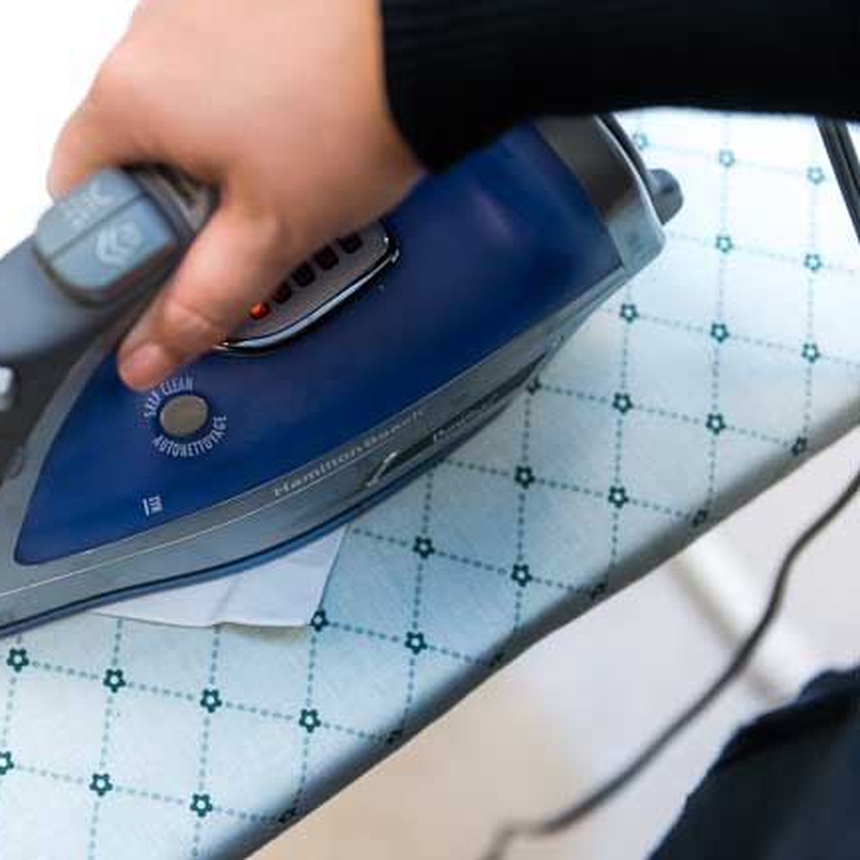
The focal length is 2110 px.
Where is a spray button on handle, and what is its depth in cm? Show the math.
Position in the image: (113, 254)
Edge pixels: (58, 282), (169, 224)
Apparent size = √((169 - 58)² + (282 - 224)²) = 125 px
True size ≈ 3.1 cm
Distance from the camera = focal length · true size / apparent size = 2110 · 3.1 / 125 = 52.3 cm
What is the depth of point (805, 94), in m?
0.522
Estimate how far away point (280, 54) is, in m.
0.523
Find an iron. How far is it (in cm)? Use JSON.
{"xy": [240, 415], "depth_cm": 62.9}
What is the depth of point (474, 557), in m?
0.708
